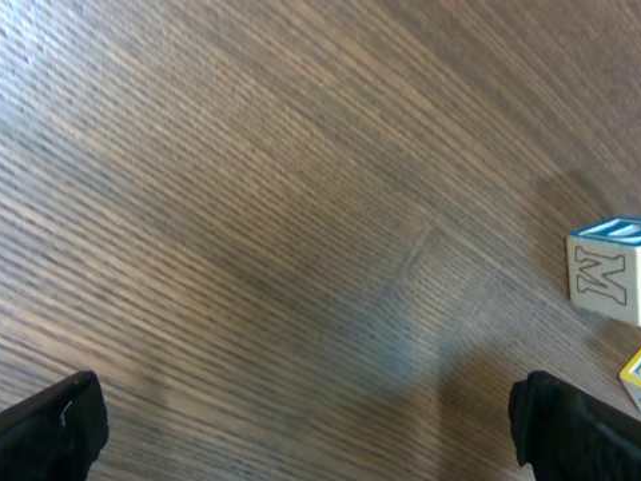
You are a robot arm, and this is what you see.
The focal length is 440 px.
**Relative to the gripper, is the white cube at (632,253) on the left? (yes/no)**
no

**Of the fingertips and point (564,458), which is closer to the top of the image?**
The fingertips are closer to the top edge than point (564,458).

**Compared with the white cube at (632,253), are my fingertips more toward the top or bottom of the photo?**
The fingertips are closer to the bottom edge than the white cube at (632,253).

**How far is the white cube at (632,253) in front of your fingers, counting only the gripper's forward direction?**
The white cube at (632,253) is 60 mm ahead.

